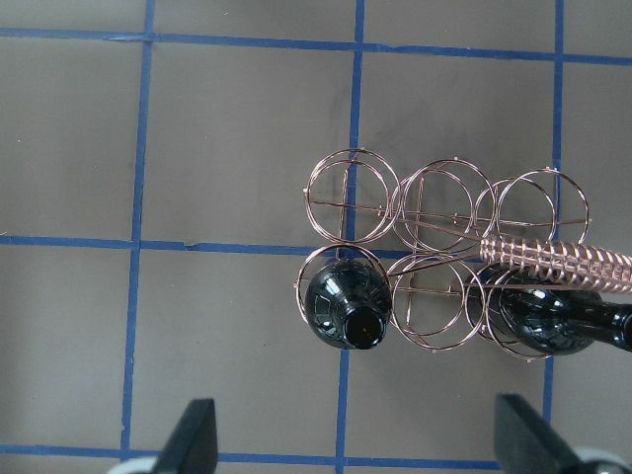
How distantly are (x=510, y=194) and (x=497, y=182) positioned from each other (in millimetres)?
28

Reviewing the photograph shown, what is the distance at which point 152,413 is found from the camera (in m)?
0.52

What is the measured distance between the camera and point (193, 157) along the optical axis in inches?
20.67

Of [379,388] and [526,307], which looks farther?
[379,388]

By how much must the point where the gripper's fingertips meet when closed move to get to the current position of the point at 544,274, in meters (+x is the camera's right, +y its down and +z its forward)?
(0.093, -0.041, 0.054)

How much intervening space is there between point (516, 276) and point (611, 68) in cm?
31.7

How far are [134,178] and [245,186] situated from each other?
127mm

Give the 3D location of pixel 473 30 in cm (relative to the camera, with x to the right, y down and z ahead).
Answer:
(17.8, -23.9, 53.4)

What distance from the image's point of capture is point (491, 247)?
0.713 feet

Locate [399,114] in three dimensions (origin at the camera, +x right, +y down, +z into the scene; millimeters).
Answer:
(90, -140, 532)

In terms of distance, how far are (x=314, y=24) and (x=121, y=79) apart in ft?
0.76

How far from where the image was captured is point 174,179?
524 mm

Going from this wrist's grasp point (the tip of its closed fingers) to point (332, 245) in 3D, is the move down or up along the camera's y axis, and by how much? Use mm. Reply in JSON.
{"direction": "up", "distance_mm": 47}

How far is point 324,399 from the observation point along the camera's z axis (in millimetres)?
526

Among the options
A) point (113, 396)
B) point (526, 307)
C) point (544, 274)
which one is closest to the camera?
point (544, 274)

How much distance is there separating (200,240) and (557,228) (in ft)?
1.36

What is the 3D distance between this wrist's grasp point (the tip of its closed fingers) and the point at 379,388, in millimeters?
391

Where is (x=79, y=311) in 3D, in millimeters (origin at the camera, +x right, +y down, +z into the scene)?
(-277, 89, 520)

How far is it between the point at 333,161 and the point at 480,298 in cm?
22.2

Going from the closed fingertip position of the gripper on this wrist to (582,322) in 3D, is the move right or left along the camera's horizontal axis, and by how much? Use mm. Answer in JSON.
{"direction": "right", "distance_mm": 178}

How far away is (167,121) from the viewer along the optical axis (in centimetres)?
52.4

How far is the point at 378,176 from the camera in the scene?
0.53 meters

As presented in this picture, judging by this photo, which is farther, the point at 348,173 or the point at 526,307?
the point at 348,173

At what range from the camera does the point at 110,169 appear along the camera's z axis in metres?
0.52

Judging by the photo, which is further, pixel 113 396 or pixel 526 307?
pixel 113 396

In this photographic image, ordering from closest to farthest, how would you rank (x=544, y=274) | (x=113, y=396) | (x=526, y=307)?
(x=544, y=274), (x=526, y=307), (x=113, y=396)

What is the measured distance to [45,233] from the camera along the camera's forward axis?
520mm
